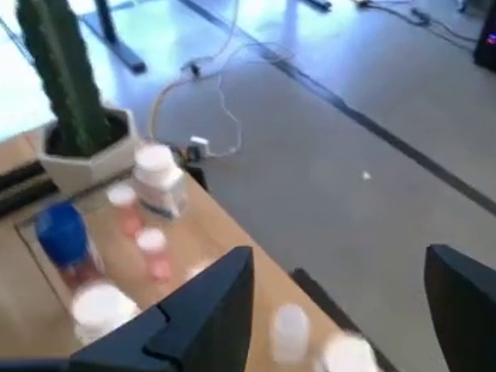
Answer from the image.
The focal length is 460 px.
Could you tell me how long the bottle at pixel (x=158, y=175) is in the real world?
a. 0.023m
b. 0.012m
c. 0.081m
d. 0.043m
c
